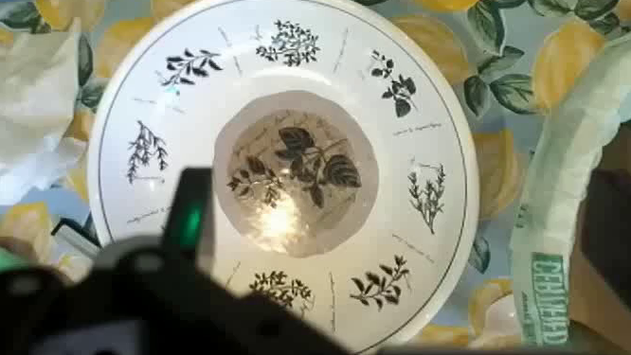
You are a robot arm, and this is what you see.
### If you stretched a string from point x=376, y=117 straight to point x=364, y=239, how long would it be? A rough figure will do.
~111mm

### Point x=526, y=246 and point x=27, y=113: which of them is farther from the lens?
point x=27, y=113

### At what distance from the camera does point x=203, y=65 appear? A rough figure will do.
~607mm

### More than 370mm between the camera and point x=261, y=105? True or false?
true

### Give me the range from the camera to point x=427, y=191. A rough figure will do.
~585mm

